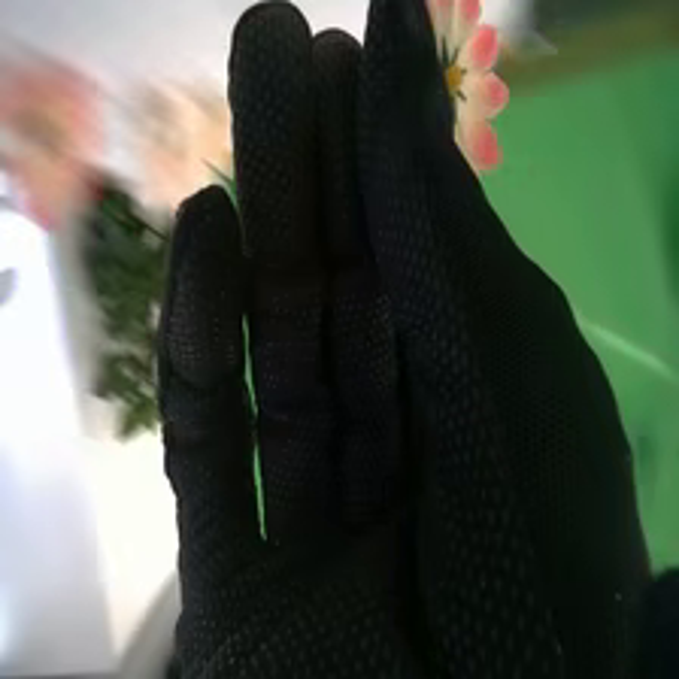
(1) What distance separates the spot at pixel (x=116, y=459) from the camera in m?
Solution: That's 2.44 m.
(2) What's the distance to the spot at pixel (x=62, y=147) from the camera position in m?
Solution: Roughly 0.15 m.
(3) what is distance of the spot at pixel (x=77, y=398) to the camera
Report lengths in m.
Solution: Close to 2.39 m.
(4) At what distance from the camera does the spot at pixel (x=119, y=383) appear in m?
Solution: Roughly 2.40 m from the viewpoint.
